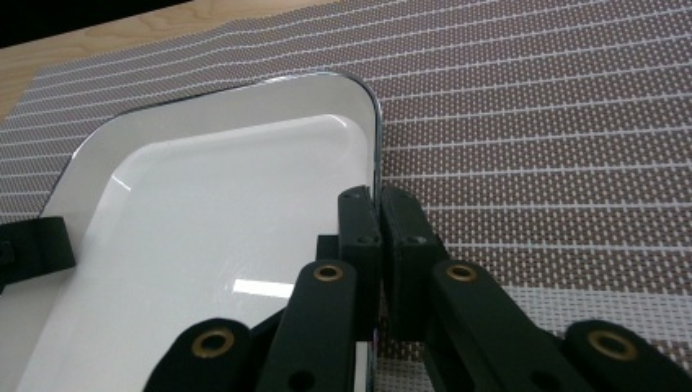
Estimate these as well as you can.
Prompt: What's the depth to the point at 541,369?
Response: 46mm

Prompt: Estimate the camera's range to the point at 230,358.
Response: 50mm

Prompt: i need the depth for the point at 167,224
Response: 156mm

